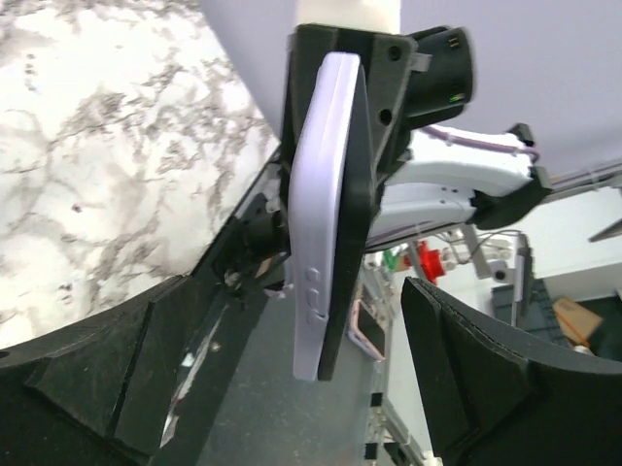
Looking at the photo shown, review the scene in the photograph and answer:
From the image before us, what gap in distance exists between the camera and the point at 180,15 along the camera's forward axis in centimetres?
60.3

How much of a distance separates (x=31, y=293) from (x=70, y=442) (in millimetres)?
303

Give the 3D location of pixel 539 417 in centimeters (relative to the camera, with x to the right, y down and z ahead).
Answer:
(3.6, 2.9, 6.1)

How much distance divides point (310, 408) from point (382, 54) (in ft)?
1.848

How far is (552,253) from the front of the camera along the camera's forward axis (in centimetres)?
270.4

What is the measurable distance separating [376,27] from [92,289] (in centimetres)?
33.3

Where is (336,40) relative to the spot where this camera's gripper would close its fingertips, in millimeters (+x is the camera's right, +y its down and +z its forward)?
(18, -121, 47)

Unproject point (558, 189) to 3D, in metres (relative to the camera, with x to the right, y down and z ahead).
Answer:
(0.460, -0.090, 0.711)

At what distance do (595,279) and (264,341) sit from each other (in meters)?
2.911

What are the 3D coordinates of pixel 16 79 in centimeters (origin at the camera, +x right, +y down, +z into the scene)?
(-27.7, -14.8, 35.1)

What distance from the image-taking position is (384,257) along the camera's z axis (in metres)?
1.067

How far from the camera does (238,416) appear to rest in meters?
0.474

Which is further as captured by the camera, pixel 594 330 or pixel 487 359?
pixel 594 330

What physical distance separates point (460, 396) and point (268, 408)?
0.488m

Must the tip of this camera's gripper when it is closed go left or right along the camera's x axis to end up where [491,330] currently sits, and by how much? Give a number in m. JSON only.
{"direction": "right", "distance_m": 0.049}

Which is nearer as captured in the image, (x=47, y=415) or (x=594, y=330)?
(x=47, y=415)

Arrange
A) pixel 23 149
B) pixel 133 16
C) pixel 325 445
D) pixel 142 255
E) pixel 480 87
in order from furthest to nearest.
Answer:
1. pixel 480 87
2. pixel 325 445
3. pixel 133 16
4. pixel 142 255
5. pixel 23 149

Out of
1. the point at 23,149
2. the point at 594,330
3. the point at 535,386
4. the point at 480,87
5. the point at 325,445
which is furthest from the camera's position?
the point at 594,330

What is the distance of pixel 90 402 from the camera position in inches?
3.17

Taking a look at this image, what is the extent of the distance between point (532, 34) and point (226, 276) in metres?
0.612

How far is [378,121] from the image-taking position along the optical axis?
19.8 centimetres

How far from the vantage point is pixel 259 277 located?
59.2 centimetres

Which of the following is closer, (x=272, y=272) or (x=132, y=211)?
(x=132, y=211)

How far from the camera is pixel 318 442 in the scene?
610 millimetres

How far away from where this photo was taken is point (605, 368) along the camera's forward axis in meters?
0.060

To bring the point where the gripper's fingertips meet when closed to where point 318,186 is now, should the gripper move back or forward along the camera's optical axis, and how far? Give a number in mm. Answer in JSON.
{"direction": "back", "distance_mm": 57}

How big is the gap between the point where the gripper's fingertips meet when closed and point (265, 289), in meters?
0.458
